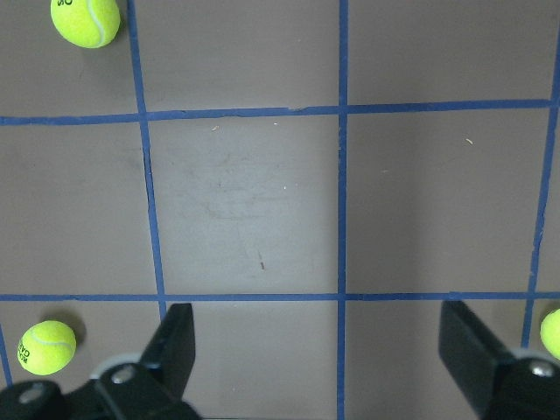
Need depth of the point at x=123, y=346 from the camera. 568 millimeters
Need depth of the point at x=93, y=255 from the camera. 537 millimeters
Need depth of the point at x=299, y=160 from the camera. 494 millimeters
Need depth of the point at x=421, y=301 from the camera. 528 millimeters
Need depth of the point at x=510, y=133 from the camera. 474 millimeters
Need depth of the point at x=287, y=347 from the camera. 554 millimeters
